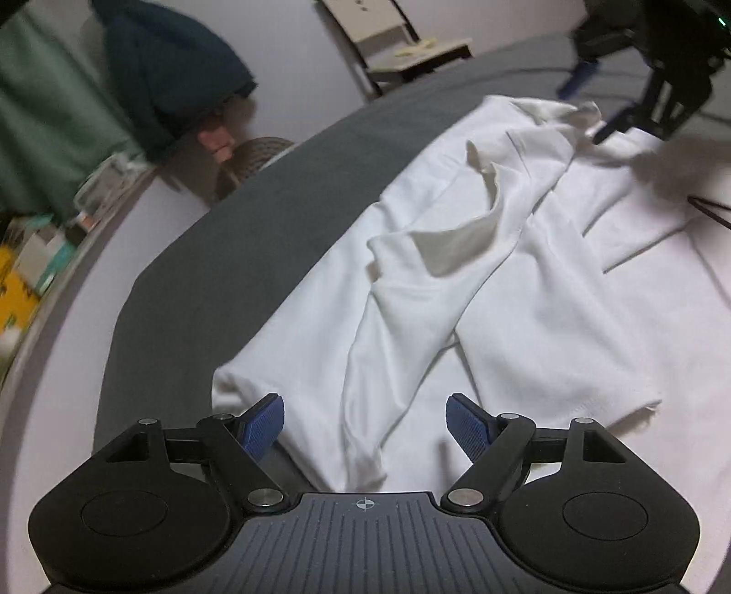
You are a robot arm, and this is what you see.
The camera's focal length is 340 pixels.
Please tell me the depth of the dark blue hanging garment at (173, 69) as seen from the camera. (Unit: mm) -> 875
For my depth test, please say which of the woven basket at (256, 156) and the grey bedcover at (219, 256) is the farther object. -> woven basket
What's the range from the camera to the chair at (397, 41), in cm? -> 137.2
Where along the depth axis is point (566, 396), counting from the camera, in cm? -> 14.8
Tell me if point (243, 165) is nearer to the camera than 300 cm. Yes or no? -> yes
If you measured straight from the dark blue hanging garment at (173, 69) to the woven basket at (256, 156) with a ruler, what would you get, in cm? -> 65.4
